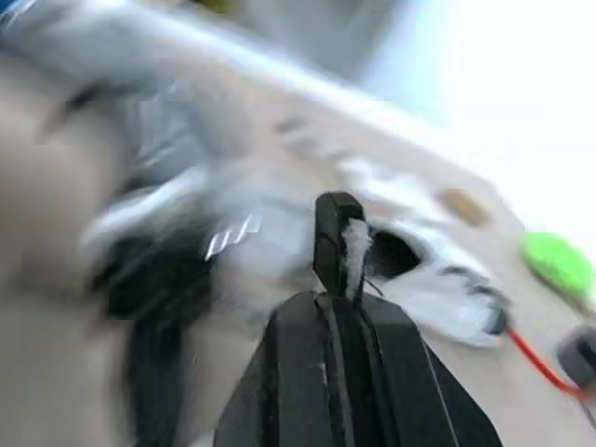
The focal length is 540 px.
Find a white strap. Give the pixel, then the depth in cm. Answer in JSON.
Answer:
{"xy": [353, 249], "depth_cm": 9.5}

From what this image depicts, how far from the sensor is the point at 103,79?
0.262m

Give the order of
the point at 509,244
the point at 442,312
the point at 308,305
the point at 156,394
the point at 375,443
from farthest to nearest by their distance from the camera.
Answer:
the point at 509,244, the point at 442,312, the point at 156,394, the point at 308,305, the point at 375,443

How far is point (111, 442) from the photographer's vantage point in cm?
22.9

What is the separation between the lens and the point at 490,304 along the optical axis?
44.1 centimetres

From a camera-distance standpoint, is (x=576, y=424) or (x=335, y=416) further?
(x=576, y=424)

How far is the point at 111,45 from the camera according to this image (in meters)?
0.262

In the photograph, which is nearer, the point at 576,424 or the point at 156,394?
the point at 156,394

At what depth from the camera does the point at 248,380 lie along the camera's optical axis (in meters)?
0.072

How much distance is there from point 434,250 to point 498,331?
84mm

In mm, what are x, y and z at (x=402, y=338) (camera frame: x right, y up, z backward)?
(15, -16, -74)

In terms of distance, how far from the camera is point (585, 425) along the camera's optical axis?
462 millimetres

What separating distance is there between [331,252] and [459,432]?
4.4cm

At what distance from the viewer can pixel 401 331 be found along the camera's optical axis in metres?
0.076

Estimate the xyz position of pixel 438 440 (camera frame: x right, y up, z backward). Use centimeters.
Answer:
(1.6, -2.5, -6.0)

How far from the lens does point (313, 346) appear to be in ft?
0.237

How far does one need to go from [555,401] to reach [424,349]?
18.41 inches
